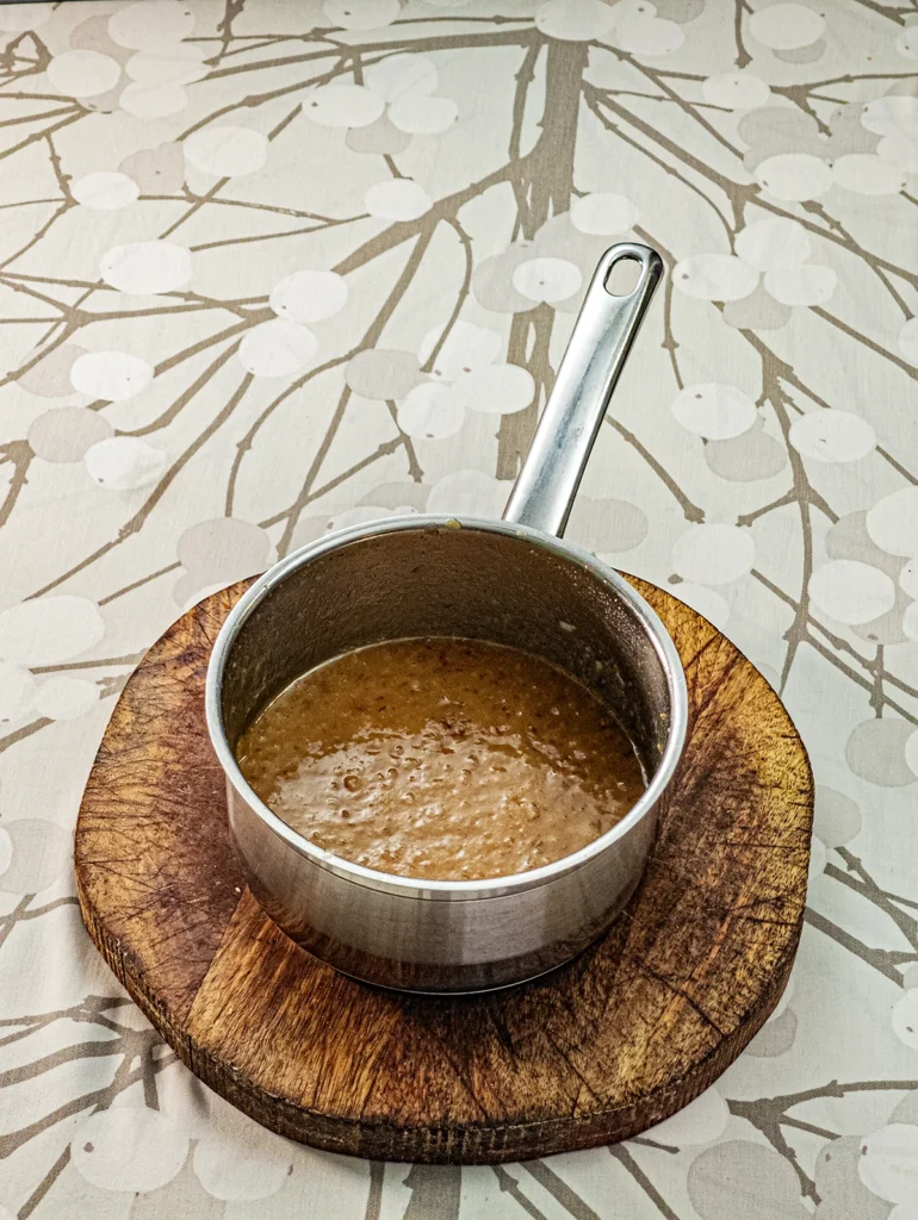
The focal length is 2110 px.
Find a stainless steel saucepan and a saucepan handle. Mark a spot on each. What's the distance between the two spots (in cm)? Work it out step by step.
Stainless steel saucepan: pixel (494, 609), depth ≈ 79.6 cm
Saucepan handle: pixel (582, 393), depth ≈ 78.7 cm
Offset in the image plane ≈ 8.7 cm
Depth offset = 79.6 - 78.7 = 0.9 cm
Total distance = sqrt(offset in the image plane^2 + depth offset^2) = sqrt(8.7^2 + 0.9^2) = 8.7 cm
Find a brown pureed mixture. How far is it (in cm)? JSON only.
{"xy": [442, 759], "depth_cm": 75.3}
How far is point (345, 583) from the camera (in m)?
0.773
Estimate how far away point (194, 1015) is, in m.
0.705
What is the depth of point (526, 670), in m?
0.805
